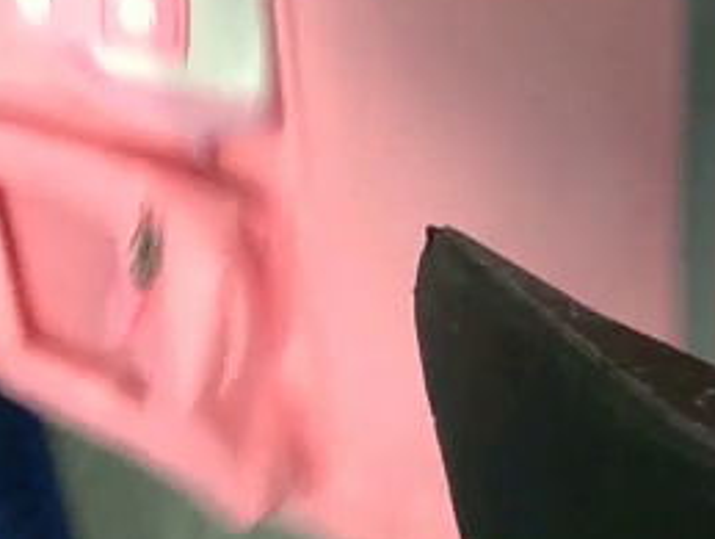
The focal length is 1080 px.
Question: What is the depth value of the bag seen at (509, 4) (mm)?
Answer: ~221 mm

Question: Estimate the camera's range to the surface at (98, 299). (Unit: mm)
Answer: ~324 mm

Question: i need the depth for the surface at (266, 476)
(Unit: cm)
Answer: ~29.6 cm

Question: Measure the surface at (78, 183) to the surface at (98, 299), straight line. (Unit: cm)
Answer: ~3.8 cm

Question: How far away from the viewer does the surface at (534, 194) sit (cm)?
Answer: ~23.2 cm

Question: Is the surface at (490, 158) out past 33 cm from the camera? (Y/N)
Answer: N

